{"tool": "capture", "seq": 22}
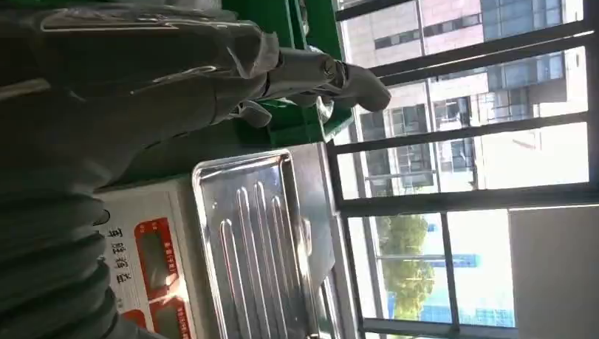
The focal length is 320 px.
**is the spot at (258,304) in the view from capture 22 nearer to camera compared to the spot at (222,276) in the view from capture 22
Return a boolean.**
False

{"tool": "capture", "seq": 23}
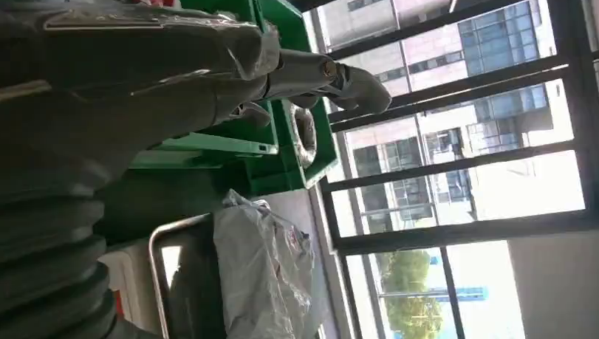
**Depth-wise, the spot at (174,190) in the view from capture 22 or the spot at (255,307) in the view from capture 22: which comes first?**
The spot at (174,190) in the view from capture 22

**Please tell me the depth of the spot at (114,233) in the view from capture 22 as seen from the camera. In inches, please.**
Approx. 9.9 in

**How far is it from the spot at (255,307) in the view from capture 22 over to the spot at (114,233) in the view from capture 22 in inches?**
Approx. 7.8 in

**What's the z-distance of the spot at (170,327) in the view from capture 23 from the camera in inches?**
Approx. 11.1 in

